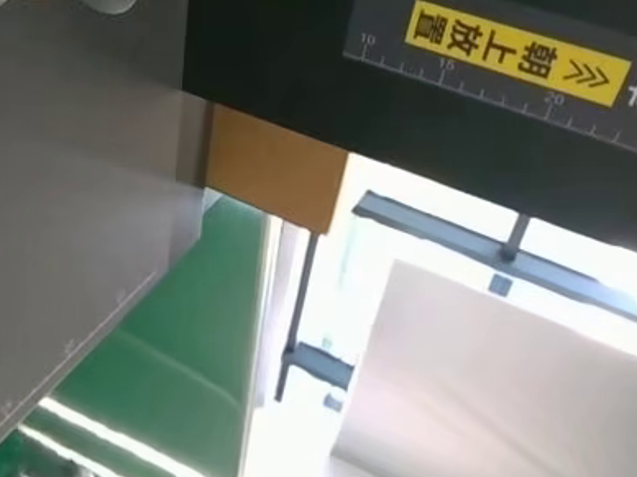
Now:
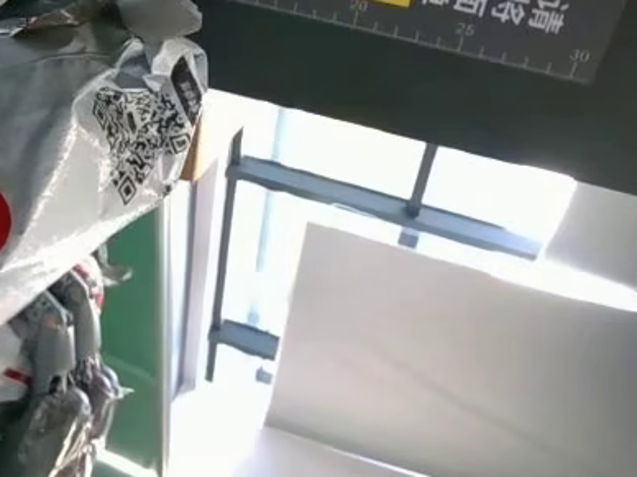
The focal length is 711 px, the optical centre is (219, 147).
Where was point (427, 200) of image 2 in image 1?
[525, 246]
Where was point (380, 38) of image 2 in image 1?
[573, 134]
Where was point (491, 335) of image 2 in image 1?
[580, 396]
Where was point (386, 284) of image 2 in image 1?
[471, 329]
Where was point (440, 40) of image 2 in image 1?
out of view
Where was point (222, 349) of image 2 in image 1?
[293, 371]
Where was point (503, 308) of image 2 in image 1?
[596, 370]
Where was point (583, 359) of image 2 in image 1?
out of view
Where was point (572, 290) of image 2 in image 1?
out of view
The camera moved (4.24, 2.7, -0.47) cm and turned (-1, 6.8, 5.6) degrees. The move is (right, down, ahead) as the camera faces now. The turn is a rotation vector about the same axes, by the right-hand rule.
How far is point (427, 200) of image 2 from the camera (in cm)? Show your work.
In image 1: (525, 246)
Lens distortion: small
Without the rotation = (525, 246) rotated by (1, -6.8, -5.6) degrees = (436, 204)
Disparity in x = 436 - 427 = 9 px, too small to triangulate
Depth ~ 346.3 cm
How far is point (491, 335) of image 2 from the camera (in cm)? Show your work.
In image 1: (580, 396)
Lens distortion: small
Without the rotation = (580, 396) rotated by (1, -6.8, -5.6) degrees = (498, 339)
Disparity in x = 498 - 491 = 7 px, too small to triangulate
Depth ~ 318.2 cm
